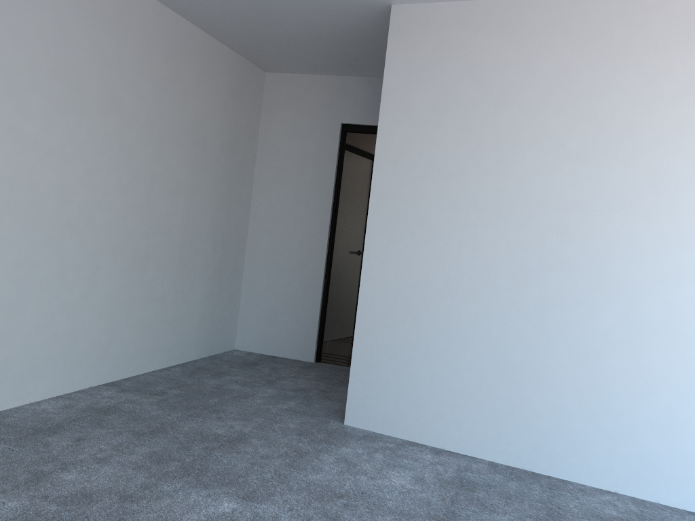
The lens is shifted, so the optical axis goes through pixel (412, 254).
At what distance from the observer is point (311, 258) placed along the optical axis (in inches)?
205

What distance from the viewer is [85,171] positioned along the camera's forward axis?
3473mm

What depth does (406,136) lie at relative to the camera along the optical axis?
3.45 metres

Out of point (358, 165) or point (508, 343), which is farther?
point (358, 165)

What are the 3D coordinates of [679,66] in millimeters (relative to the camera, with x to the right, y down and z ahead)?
(1297, -916, 2911)

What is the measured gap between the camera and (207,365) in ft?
15.1

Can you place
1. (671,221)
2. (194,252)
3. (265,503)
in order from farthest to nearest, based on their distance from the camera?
(194,252) > (671,221) > (265,503)

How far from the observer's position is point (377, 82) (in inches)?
200

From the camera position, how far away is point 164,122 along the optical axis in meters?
4.09

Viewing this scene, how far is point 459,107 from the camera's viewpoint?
131 inches

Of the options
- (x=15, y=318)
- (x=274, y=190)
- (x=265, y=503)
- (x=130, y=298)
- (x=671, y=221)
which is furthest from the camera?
(x=274, y=190)

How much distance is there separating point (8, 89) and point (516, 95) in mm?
2564

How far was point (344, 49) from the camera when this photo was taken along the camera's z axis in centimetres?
446

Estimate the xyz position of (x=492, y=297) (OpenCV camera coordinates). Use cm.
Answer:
(43, 23, 323)

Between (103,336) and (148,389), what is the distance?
0.43m

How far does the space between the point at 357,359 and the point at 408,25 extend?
198 centimetres

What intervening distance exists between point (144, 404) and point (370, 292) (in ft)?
4.82

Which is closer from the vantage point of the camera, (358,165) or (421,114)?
(421,114)

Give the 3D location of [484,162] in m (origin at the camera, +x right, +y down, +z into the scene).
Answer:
(0.39, -0.50, 3.27)

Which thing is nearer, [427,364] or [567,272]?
[567,272]

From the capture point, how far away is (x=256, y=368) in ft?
15.5

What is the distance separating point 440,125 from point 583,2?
3.19 feet

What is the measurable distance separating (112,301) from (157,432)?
114 centimetres
